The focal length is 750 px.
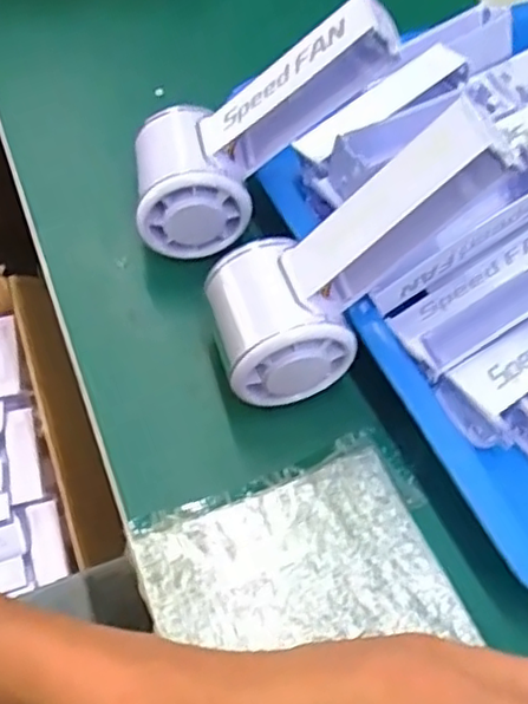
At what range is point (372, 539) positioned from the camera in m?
0.32

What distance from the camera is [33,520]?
2.298 feet

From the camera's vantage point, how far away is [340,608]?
0.31 m

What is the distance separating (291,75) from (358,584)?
229 mm

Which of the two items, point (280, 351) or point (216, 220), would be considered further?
point (216, 220)

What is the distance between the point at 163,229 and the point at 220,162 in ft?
0.14

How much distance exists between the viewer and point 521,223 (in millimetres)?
352

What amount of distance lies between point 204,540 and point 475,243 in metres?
0.18

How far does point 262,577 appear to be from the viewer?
311mm

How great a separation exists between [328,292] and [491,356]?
8.2 cm

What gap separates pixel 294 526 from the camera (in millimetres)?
325

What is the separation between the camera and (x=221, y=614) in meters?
0.30

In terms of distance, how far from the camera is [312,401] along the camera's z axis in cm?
35.8

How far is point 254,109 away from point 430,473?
0.19 metres

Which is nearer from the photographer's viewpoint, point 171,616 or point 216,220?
point 171,616

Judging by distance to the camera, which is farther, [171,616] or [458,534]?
[458,534]

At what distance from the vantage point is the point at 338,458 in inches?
13.56

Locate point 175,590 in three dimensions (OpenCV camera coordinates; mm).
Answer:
(-37, 98, 306)

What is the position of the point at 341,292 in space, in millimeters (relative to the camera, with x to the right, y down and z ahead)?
(34, -26, 330)

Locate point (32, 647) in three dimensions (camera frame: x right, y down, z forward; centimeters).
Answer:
(-8.1, 10.4, 25.8)

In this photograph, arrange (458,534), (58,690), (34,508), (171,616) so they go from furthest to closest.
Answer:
(34,508)
(458,534)
(171,616)
(58,690)

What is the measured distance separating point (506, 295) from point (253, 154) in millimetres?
141

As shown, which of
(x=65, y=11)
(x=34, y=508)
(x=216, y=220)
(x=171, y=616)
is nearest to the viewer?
(x=171, y=616)
